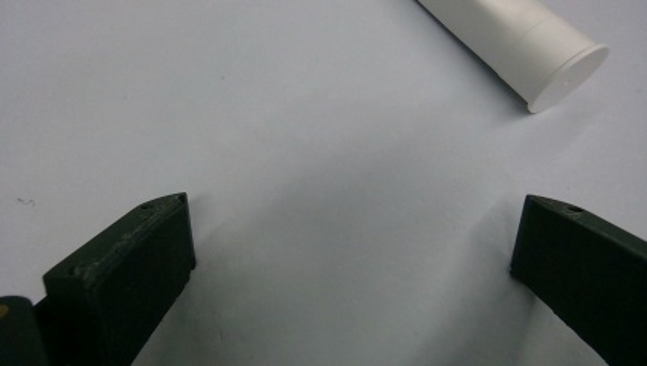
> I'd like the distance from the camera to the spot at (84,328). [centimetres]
about 4.8 cm
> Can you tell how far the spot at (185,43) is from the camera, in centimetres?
about 13.7 cm
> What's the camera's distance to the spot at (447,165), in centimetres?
about 11.2 cm
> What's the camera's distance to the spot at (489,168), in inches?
about 4.4 in
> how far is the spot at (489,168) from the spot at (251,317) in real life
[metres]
about 0.089 m
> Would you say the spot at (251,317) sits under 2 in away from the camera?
no
